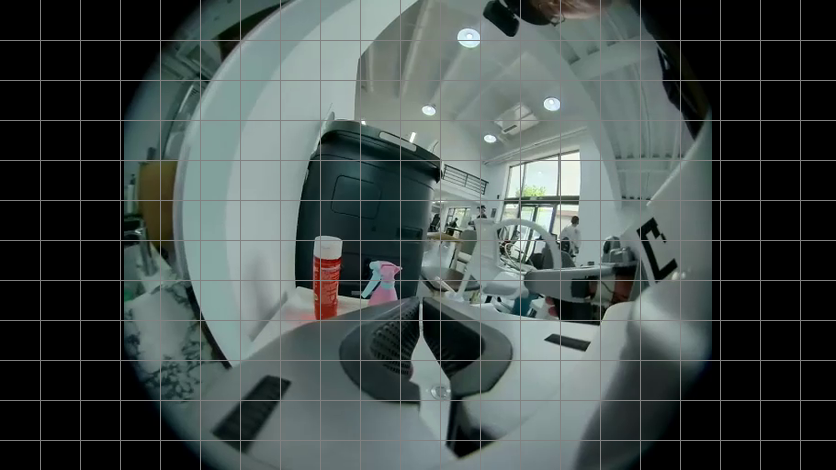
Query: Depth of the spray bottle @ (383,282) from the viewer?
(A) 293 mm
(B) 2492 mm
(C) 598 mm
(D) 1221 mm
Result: (A)
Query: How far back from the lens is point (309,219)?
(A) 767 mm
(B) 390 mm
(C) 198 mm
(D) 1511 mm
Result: (B)
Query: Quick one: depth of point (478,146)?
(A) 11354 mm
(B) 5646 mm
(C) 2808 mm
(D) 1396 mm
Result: (B)
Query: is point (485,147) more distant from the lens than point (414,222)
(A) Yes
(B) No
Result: (A)
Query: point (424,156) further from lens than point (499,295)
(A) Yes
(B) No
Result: (B)
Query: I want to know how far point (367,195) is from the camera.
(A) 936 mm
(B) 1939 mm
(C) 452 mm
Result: (C)
